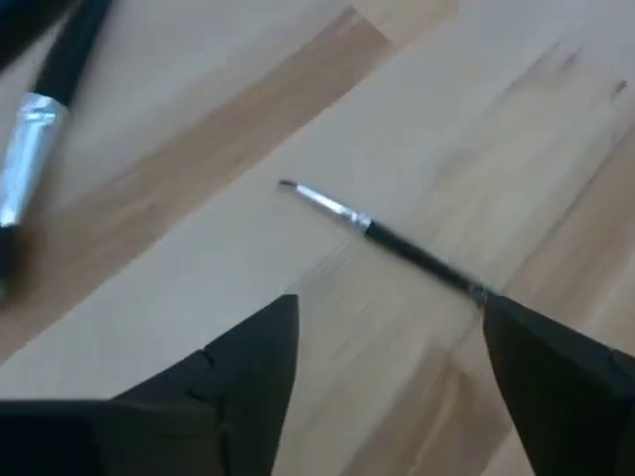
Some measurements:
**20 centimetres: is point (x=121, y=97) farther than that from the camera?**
no

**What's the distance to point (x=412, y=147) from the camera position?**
17.3 centimetres

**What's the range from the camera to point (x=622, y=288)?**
16.1 centimetres

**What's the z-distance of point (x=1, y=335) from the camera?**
13.8 centimetres

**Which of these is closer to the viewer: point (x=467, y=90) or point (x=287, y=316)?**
point (x=287, y=316)

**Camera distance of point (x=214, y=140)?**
16.5 centimetres

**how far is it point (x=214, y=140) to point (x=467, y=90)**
11.0 centimetres

